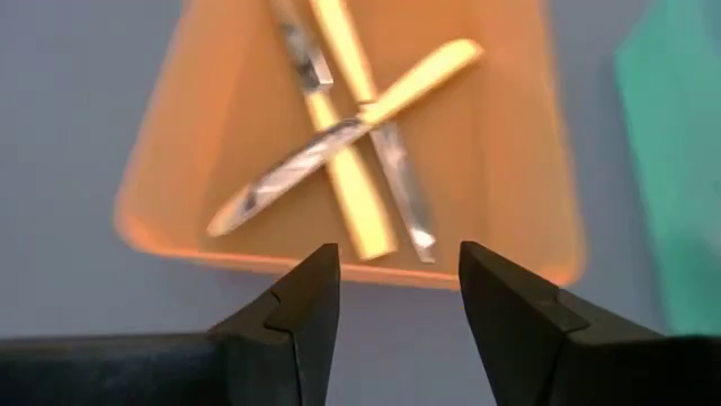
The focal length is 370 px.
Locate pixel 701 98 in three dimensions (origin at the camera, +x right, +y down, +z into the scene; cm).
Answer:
(20.5, -6.2, 21.6)

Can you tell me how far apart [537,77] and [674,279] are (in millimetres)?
157

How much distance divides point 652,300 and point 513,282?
20.8 centimetres

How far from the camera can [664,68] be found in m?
0.241

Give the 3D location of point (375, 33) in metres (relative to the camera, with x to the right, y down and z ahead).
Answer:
(0.012, -0.125, 0.270)

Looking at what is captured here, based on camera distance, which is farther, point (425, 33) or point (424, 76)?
point (425, 33)

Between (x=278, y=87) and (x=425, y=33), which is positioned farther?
(x=425, y=33)

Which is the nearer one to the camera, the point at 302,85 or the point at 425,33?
the point at 302,85

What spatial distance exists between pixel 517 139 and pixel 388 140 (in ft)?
0.249

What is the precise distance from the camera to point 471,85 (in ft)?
0.857

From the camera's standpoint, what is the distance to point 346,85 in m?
0.249

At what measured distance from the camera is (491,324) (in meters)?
0.083

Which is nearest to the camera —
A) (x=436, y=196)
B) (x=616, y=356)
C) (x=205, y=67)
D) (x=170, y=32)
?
(x=616, y=356)

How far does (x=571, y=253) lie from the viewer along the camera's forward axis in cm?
15.1

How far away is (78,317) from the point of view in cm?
18.3

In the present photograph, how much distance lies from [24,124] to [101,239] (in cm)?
9.3

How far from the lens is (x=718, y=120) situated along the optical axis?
0.677ft

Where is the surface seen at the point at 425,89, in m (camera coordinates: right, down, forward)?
(0.044, -0.074, 0.240)

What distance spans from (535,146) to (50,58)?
304 millimetres

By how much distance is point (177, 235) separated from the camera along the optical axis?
178mm

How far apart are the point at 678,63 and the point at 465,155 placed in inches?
5.71

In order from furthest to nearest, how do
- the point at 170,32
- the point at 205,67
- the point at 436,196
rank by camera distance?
the point at 170,32
the point at 436,196
the point at 205,67

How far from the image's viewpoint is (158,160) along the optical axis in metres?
0.158
